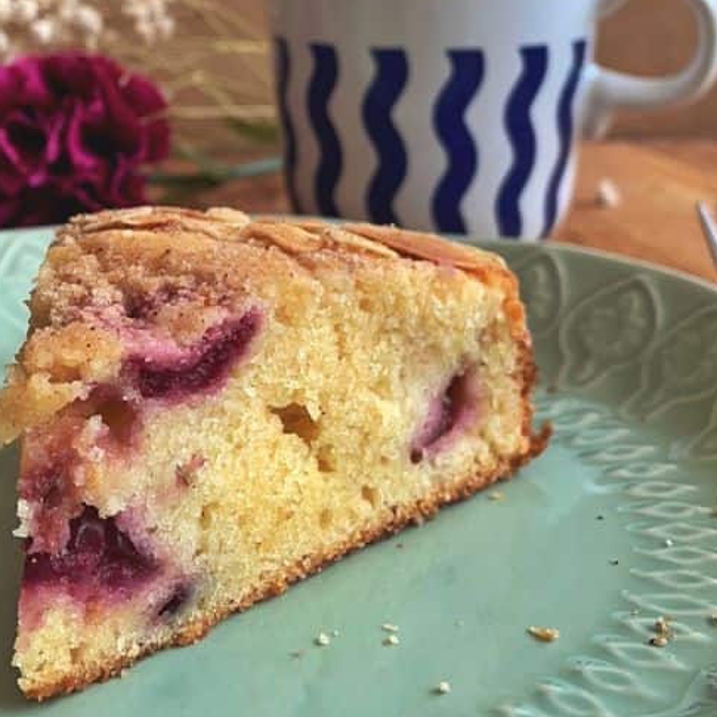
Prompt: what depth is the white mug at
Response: The depth at the white mug is 46.1 cm.

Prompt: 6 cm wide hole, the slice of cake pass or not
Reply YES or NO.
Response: NO

